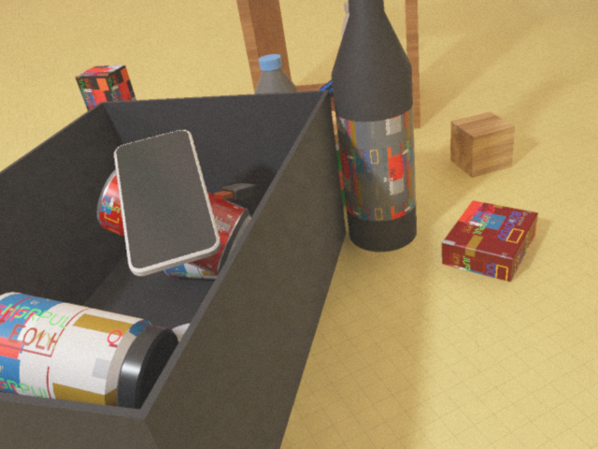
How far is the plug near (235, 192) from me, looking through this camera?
18.8 in
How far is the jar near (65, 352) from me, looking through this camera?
12.9 in
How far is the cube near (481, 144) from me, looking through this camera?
25.8 in
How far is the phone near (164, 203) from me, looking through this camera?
16.9 in
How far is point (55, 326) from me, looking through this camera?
13.2 in
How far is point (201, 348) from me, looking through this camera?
10.6 in
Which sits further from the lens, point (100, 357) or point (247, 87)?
point (247, 87)
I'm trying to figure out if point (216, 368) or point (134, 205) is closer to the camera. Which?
point (216, 368)
